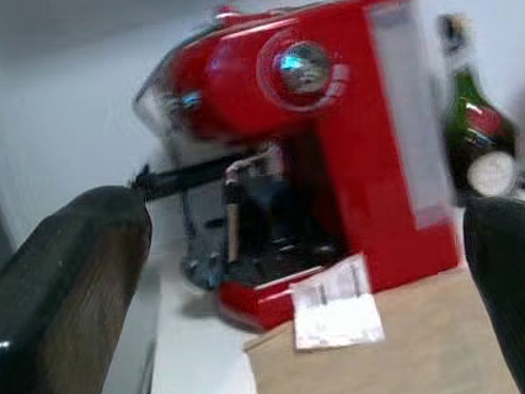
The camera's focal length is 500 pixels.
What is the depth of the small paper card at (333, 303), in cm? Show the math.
Physical size: about 7.0 cm
Opposite edges: (295, 309), (374, 298)
Apparent size = sqrt((374 - 295)^2 + (309 - 298)^2) = 80 px
Distance from the camera = focal length * physical size / apparent size = 500 * 7.0 / 80 = 43.8 cm
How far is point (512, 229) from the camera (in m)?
0.083
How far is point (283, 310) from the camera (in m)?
0.442
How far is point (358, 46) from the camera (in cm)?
43.1
